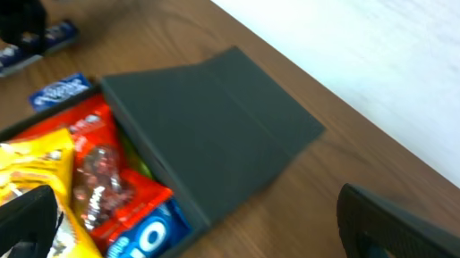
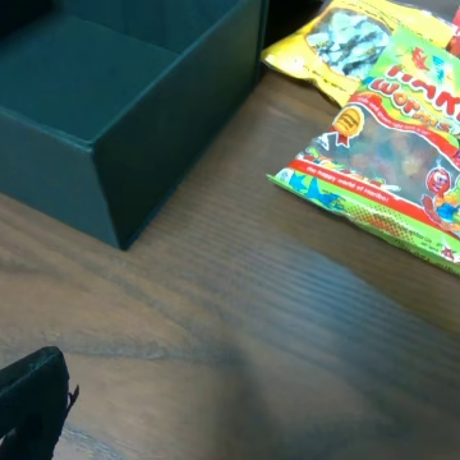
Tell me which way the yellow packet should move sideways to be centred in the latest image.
left
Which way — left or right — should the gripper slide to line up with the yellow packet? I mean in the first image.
left
